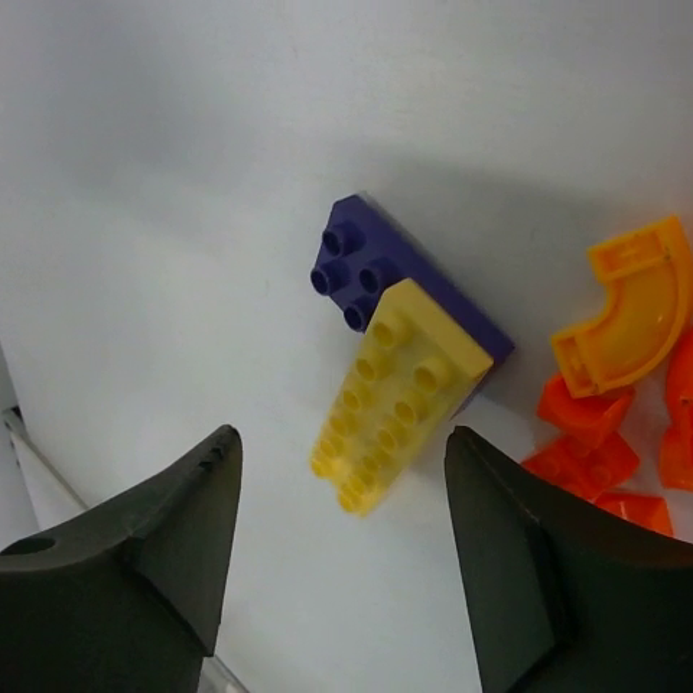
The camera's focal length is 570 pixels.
Picture a shutter sliding up over the image from the bottom. Which gets covered first: the purple brick at pixel (x=364, y=256) or the yellow brick at pixel (x=419, y=364)?
=> the yellow brick
Printing this photo line by line beginning at the top, would the purple brick at pixel (x=364, y=256) start printing earlier than the yellow brick at pixel (x=419, y=364)?
=> yes
